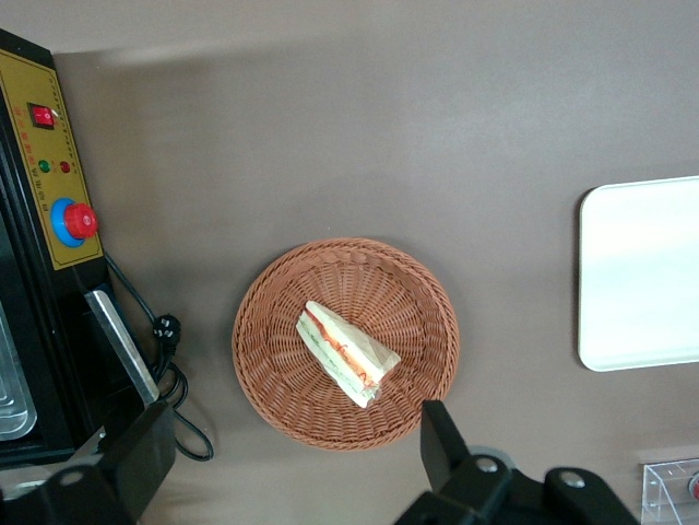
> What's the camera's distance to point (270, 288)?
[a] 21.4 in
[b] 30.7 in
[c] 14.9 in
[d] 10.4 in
[a] 21.4 in
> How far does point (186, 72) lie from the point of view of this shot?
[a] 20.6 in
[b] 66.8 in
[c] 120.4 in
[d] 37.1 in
[a] 20.6 in
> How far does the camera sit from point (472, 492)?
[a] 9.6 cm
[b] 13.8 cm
[a] 9.6 cm
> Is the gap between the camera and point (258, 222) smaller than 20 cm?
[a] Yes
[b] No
[b] No
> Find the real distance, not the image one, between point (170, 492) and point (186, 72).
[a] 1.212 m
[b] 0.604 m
[b] 0.604 m
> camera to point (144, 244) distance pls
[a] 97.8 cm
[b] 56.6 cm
[b] 56.6 cm
